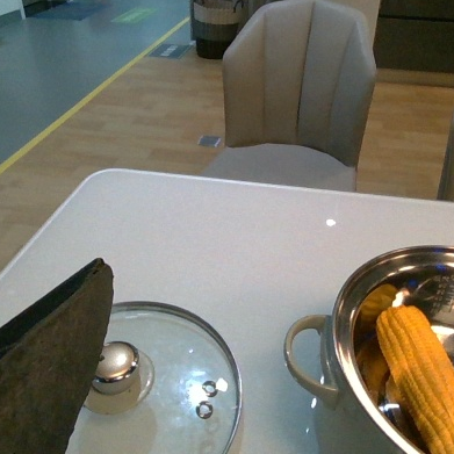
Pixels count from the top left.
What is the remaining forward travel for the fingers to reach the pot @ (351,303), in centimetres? About 21.0 centimetres along the axis.
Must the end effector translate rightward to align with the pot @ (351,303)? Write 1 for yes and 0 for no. 1
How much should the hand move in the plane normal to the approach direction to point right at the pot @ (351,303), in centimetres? Shift 7.0 centimetres to the right and 21.5 centimetres down.
